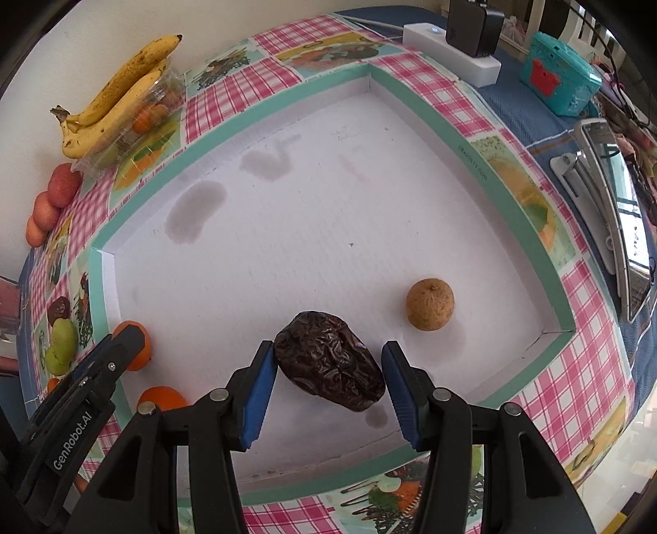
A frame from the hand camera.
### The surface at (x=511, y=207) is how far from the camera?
~109 millimetres

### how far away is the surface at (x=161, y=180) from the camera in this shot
~159 millimetres

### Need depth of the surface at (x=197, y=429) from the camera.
~57 millimetres

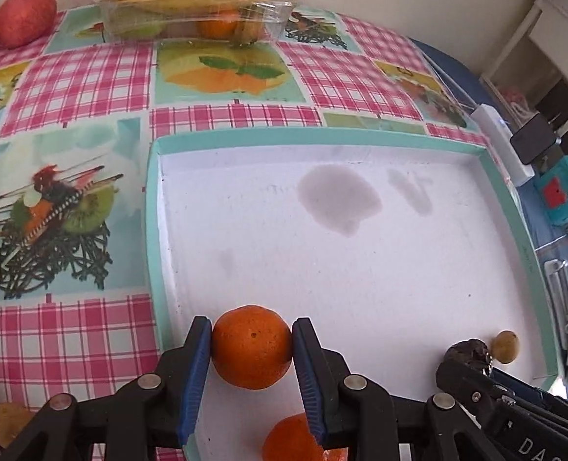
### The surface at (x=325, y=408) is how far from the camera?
~71 millimetres

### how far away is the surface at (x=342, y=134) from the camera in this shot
~185 millimetres

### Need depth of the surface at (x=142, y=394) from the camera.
~65 millimetres

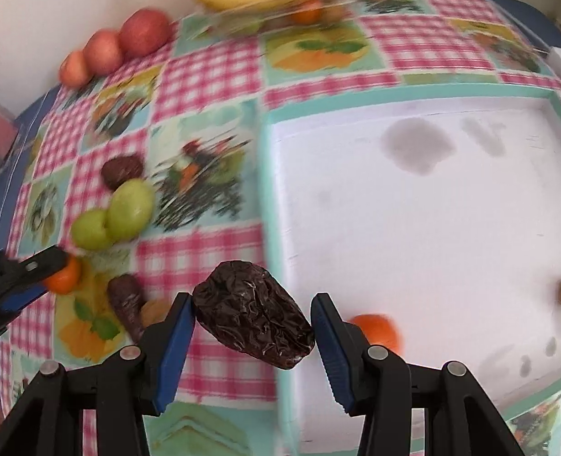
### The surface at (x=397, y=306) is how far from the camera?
~162 millimetres

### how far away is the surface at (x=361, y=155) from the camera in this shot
~198 millimetres

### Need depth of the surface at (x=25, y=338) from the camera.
~217 millimetres

